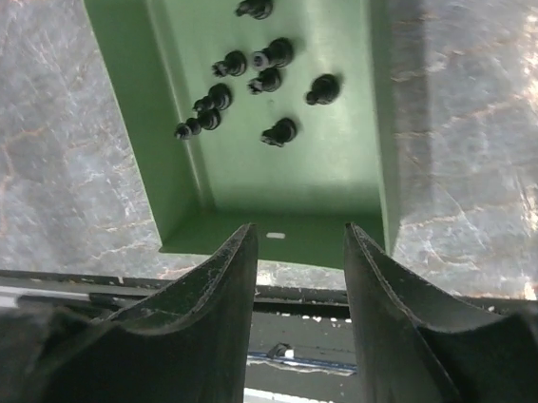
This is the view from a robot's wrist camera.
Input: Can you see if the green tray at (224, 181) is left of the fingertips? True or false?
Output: True
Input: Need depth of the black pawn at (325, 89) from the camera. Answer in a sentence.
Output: The camera is 277 millimetres from the black pawn at (325, 89).
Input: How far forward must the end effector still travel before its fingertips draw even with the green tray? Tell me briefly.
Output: Around 148 millimetres forward.
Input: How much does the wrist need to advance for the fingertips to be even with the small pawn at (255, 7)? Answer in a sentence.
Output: The small pawn at (255, 7) is 179 millimetres ahead.
